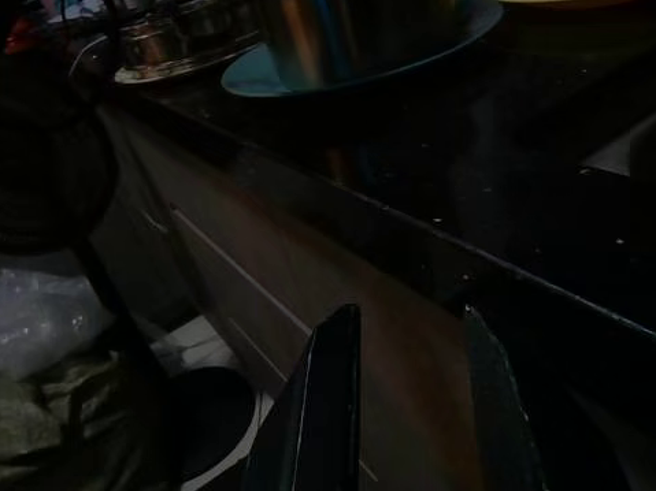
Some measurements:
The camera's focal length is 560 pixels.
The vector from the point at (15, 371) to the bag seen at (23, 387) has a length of 4.2 centimeters.
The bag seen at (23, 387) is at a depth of 100.1 centimeters.
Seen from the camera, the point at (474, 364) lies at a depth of 9.7 centimeters.
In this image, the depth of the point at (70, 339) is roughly 105.4 centimeters.
